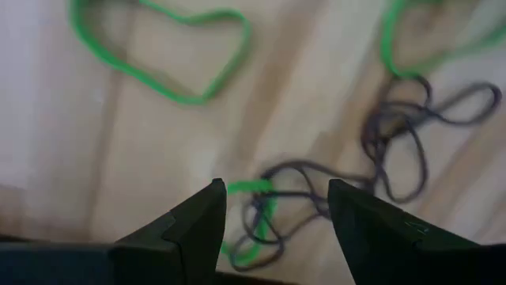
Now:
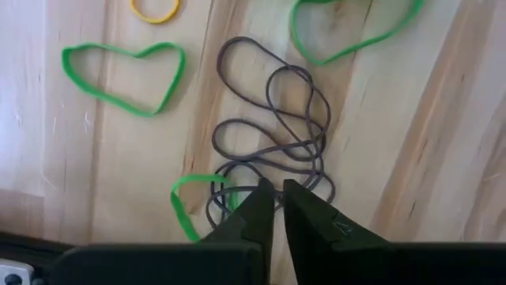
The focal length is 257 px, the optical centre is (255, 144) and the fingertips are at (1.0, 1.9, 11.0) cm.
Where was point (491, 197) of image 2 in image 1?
out of view
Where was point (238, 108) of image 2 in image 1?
[301, 104]
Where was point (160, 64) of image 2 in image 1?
[218, 36]
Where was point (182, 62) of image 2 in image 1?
[247, 38]
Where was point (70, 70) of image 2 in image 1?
[80, 26]
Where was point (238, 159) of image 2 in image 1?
[286, 161]
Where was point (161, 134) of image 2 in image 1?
[200, 125]
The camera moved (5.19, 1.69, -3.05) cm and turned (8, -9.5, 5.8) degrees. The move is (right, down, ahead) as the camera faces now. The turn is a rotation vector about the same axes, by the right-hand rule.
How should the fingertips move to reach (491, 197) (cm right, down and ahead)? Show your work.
Match in image 1: out of view, so can't triangulate
Depth by eye ~ 17.0 cm
Right of the camera ~ 15.8 cm
Down from the camera ~ 3.5 cm
Offset = (right, down, depth) - fingertips = (15.8, 3.5, 17.0) - (1.0, 1.9, 11.0) = (14.8, 1.6, 6.0) cm
Between the fingers? no
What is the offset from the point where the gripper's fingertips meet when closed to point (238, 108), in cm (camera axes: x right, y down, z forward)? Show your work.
Match in image 1: (301, 104)
Lens distortion: small
With the camera's turn undone = (301, 104) rotated by (-8, 9.5, -5.8) degrees = (343, 133)
Parallax in x = 343 - 238 = 105 px
Pixels from centre = 343 - 255 = 88 px
Depth = (focal length * move right - pixels from centre * move ahead) / parallax = (257 * 5.19 - 88 * (-3.05)) / 105 = (1333.83 - (-268.4)) / 105 = 1602.23 / 105 = 15.3 cm
Right of the camera = (x - centre x) * depth / focal length = (238 - 255) * 15.3 / 257 = -1.0 cm
Down from the camera = (y - centre y) * depth / focal length = (108 - 144) * 15.3 / 257 = -2.1 cm
Offset = (right, down, depth) - fingertips = (-1.0, -2.1, 15.3) - (1.0, 1.9, 11.0) = (-2.0, -4.0, 4.3) cm
Between the fingers? no
